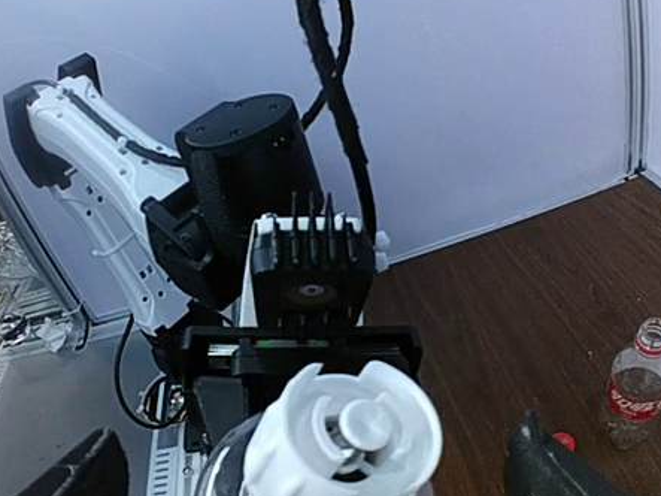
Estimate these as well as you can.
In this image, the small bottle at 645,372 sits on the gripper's right.
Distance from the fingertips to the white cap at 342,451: 1.5 centimetres.
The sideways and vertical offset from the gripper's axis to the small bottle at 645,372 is 28.0 centimetres right and 18.9 centimetres down.
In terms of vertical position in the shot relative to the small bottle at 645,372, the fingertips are further down.
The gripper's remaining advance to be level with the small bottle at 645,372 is 19.0 centimetres.
